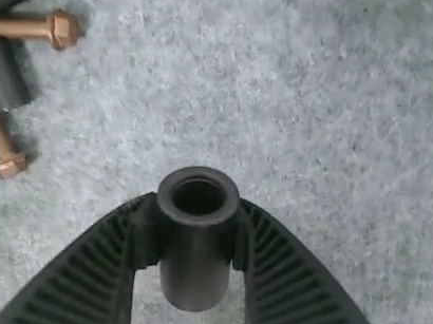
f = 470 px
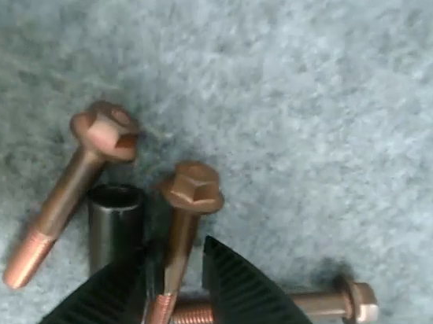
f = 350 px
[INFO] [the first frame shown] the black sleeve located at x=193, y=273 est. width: 18mm
